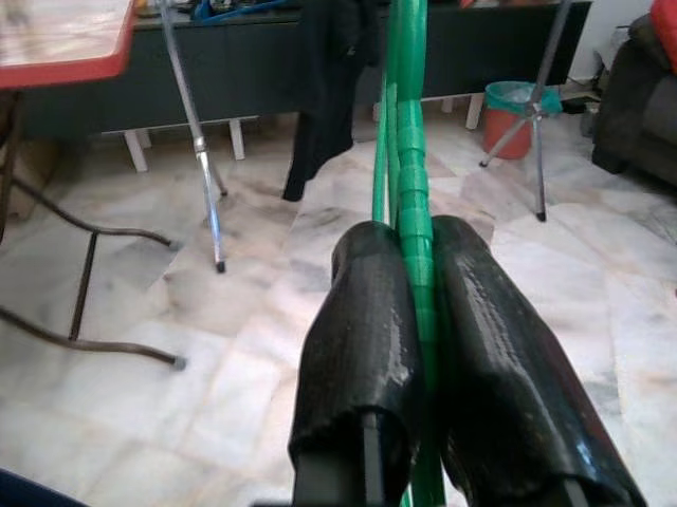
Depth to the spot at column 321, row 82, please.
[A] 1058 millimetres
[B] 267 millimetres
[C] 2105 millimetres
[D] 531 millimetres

[A] 1058 millimetres

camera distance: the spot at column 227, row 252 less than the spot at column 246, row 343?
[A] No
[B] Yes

[A] No

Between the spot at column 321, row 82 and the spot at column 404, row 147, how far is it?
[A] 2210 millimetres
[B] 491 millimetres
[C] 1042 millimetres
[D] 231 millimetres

[C] 1042 millimetres

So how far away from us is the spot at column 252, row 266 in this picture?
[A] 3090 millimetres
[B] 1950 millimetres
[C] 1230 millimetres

[C] 1230 millimetres

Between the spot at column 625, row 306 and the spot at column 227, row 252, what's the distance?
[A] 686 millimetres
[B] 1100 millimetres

[B] 1100 millimetres

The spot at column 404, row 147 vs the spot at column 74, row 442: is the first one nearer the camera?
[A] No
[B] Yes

[B] Yes

